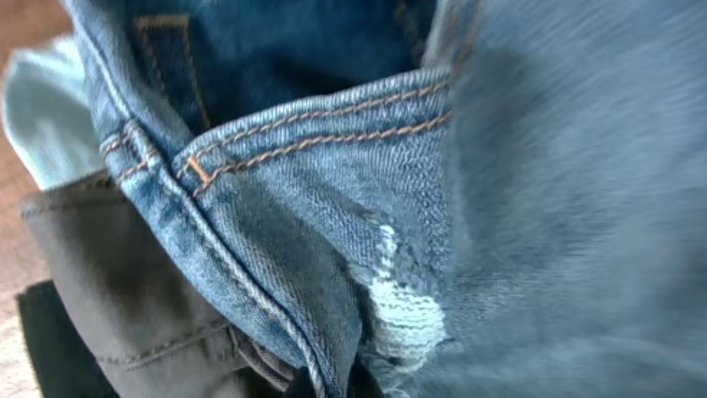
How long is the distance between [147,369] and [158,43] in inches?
3.36

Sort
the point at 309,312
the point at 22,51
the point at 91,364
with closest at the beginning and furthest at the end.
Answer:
1. the point at 309,312
2. the point at 91,364
3. the point at 22,51

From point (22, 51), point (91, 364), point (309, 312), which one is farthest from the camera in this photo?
point (22, 51)

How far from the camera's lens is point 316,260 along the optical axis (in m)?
0.103

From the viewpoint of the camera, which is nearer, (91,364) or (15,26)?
(91,364)

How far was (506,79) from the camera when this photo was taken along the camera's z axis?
0.484ft

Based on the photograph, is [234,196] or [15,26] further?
[15,26]

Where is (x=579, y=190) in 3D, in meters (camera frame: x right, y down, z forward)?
(0.068, -0.002, 0.143)

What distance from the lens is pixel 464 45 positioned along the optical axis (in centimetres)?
14.6

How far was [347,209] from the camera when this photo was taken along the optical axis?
0.347 ft

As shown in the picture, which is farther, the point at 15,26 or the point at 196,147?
the point at 15,26

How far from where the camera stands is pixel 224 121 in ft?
0.425

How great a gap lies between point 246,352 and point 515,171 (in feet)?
0.311

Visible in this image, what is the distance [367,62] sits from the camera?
14.3 centimetres

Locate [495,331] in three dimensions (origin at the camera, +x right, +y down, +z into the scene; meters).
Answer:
(0.042, 0.040, 0.140)

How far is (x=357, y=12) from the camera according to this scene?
0.142 m

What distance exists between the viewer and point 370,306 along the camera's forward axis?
0.110 metres

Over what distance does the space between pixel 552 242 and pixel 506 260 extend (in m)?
0.015

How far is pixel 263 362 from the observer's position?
4.53 inches

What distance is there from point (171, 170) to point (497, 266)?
9.5cm

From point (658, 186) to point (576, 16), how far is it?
0.056 metres

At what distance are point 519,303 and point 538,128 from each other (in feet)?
0.175

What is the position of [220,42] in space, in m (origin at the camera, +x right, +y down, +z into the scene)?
(-0.038, -0.045, 0.133)
